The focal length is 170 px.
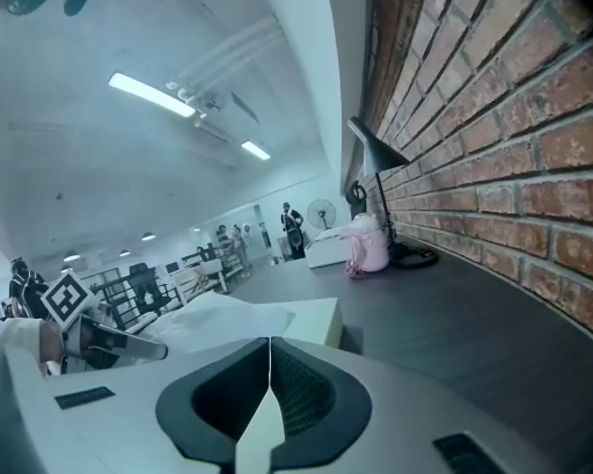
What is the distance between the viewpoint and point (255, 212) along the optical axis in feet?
15.45

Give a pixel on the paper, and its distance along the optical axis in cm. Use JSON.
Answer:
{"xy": [213, 322], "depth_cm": 25.1}

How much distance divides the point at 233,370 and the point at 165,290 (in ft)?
11.77

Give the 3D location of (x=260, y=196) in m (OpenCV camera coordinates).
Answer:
(-0.997, -1.137, 4.757)

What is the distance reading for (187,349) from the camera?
0.20 m

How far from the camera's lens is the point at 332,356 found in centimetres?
7.7

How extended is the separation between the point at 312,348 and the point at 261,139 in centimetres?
443.8

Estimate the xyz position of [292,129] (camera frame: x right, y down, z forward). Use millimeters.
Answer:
(-50, -2531, 3819)

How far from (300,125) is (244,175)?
6.682ft

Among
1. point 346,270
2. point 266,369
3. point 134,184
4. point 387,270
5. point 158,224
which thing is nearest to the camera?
point 266,369

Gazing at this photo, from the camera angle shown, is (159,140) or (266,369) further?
(159,140)

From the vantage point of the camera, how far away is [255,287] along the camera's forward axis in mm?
693

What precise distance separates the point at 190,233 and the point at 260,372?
5.13 metres

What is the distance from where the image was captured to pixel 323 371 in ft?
0.21

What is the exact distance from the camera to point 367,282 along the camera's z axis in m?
0.46

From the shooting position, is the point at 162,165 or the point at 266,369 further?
the point at 162,165

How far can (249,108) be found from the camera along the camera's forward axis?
2.53 metres

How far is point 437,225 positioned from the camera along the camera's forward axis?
0.50 m
